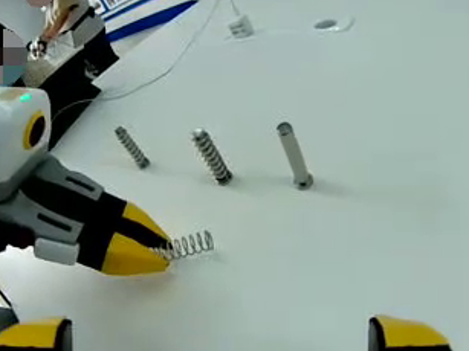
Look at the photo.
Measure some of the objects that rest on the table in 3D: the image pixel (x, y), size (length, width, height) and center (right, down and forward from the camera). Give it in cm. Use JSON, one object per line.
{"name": "metal bolt", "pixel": [303, 179], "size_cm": [1.4, 1.0, 5.5], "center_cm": [4.6, -1.2, 23.9]}

